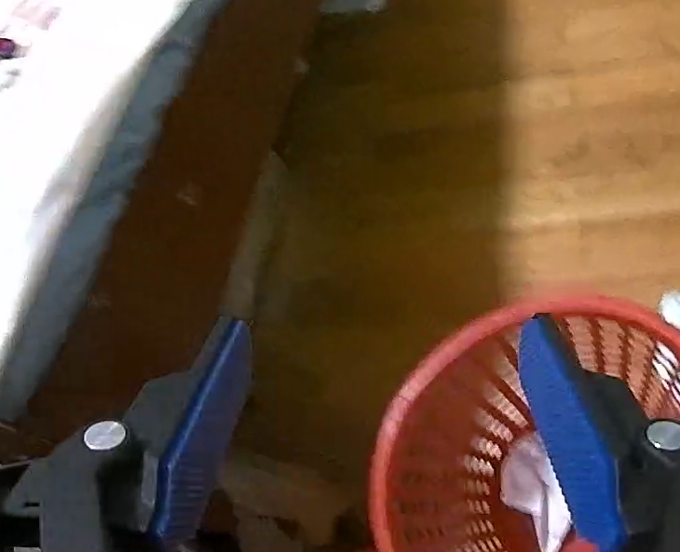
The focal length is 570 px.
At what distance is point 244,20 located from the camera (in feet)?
1.764

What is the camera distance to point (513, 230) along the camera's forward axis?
29.88 inches

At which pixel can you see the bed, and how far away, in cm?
[83,124], 38.4 cm

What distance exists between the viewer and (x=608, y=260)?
2.205 ft

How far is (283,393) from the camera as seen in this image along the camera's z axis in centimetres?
82.7

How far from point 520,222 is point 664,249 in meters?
0.206

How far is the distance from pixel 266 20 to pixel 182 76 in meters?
0.162

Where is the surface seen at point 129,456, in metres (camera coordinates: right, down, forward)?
(-0.033, 0.030, 0.084)

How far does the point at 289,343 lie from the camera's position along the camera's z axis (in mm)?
861

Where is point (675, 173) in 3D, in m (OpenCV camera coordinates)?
(0.453, -0.124, 0.666)

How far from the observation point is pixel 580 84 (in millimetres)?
802

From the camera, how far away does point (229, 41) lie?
0.522 meters

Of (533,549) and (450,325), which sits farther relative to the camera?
(450,325)

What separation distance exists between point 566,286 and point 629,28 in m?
0.477

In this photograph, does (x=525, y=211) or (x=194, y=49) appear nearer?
(x=194, y=49)

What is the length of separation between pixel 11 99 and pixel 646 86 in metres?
0.844

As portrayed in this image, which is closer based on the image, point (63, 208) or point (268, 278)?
point (63, 208)

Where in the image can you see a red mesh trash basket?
[438, 524]

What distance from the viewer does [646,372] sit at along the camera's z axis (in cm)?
44.0
